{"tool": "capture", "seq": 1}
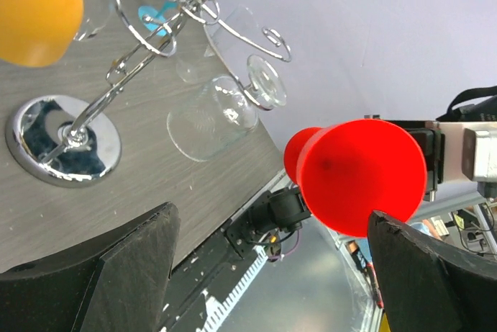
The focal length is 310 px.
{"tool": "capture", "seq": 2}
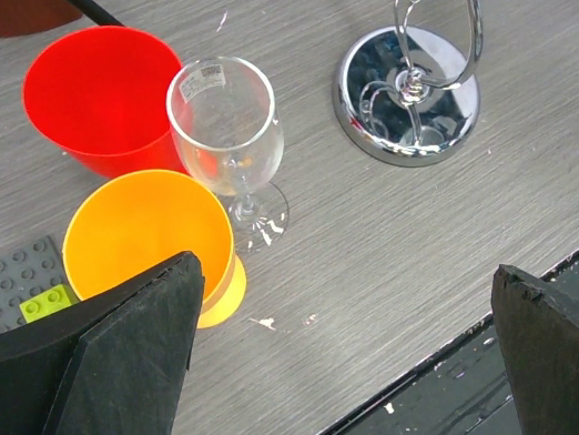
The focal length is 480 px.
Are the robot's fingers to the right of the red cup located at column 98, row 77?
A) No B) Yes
B
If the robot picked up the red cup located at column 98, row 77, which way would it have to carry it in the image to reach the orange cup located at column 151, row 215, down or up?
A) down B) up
A
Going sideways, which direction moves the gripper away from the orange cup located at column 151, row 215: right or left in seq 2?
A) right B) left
A
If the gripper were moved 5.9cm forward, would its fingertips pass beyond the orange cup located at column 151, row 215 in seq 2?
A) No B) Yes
A
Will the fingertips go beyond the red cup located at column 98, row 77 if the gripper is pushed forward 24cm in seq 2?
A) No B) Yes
B
